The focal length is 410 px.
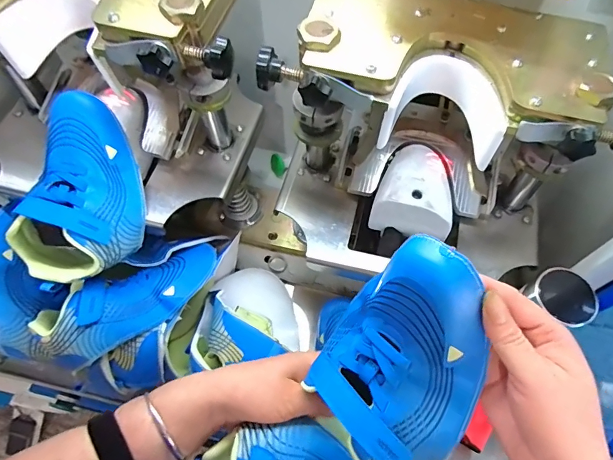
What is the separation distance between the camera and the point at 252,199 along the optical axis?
0.67m

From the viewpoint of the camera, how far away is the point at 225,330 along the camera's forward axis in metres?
0.49

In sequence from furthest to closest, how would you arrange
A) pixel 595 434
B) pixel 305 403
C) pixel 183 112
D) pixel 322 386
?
pixel 183 112, pixel 305 403, pixel 322 386, pixel 595 434

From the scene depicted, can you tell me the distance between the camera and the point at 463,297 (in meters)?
0.26

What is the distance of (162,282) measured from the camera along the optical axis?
0.51 metres

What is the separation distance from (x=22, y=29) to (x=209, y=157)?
0.21 m

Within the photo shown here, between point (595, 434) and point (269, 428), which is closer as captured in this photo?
point (595, 434)

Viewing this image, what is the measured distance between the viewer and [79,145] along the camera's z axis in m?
0.47

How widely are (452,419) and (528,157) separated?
0.28m

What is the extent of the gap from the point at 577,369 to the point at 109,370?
0.47 metres

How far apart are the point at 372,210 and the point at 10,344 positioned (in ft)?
1.52

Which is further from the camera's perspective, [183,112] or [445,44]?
[183,112]

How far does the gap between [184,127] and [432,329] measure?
397 mm

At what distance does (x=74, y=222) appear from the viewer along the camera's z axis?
0.45 metres

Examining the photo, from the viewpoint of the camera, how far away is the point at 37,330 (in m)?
0.48

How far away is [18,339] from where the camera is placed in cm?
52.0

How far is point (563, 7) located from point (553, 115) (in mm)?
179

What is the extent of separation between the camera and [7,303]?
0.51m

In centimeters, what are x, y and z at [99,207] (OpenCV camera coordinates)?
(-22.1, -2.3, 46.0)

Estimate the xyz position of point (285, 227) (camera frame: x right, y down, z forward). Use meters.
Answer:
(-0.032, -0.002, 0.673)

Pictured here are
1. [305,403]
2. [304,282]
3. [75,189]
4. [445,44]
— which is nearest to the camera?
[305,403]

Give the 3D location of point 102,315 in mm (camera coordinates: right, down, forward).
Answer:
(-226, 97, 474)
